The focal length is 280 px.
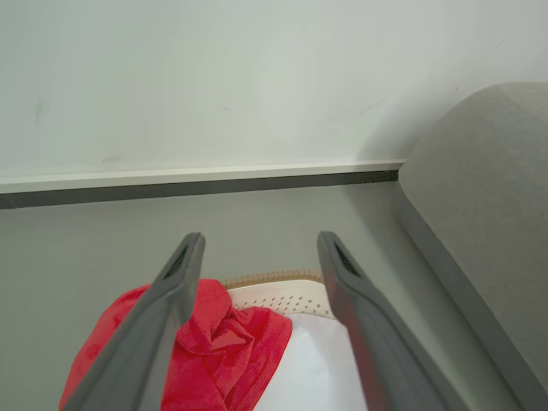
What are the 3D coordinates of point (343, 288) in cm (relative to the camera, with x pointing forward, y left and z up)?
(8.0, -2.0, -2.4)

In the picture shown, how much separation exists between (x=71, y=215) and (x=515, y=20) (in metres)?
0.897

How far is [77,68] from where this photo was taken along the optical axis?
360mm

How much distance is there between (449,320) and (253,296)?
401mm

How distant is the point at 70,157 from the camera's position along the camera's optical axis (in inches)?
17.59

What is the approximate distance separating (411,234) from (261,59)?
0.445 m

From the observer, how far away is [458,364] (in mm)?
464

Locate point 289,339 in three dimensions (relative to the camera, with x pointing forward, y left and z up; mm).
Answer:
(374, -21, -184)

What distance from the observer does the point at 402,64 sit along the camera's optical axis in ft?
1.711

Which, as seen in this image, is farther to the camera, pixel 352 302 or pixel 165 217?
pixel 165 217

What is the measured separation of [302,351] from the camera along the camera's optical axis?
0.371 metres

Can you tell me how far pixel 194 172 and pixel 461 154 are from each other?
46.4 cm

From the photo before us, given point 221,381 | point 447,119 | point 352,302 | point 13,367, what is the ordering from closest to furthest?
point 352,302, point 221,381, point 13,367, point 447,119

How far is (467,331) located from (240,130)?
1.814ft

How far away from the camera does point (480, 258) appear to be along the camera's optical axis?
439 millimetres

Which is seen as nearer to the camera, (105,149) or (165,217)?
(105,149)

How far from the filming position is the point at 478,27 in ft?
1.676

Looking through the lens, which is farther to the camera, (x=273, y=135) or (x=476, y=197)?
(x=273, y=135)

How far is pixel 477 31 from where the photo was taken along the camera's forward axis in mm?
515

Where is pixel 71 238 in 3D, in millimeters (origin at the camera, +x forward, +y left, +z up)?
(464, 361, -59)

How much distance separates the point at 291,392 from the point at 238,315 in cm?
11.6

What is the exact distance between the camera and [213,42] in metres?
0.396

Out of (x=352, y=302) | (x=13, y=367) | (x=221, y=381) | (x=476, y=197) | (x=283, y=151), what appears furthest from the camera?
(x=283, y=151)
